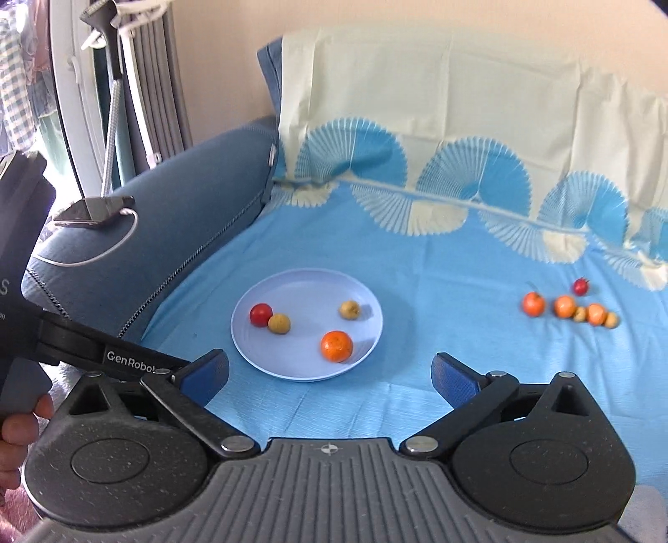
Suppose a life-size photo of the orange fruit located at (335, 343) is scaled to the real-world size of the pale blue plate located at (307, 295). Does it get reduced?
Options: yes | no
no
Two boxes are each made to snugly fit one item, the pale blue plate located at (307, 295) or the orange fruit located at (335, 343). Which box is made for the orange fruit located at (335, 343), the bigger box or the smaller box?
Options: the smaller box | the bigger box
the smaller box
